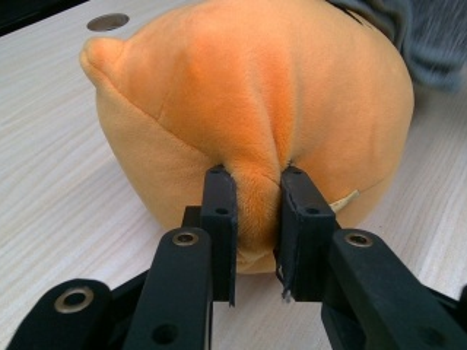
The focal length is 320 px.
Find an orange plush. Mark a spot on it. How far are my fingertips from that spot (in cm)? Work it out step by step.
Where the fingertips would meet: at (253, 196), depth ≈ 11.4 cm
Orange plush: at (254, 85), depth ≈ 9.1 cm
Forward = object depth - fingertip depth = 9.1 - 11.4 = -2.3 cm
Right of the fingertips ≈ -0.1 cm
Down from the fingertips ≈ -3.3 cm
Distance = √(forward² + right² + down²) = √((-2.3)² + (-0.1)² + (-3.3)²) = 4.0 cm
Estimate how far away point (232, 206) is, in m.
0.08
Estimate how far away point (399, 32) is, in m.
0.17
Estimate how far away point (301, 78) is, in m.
0.11
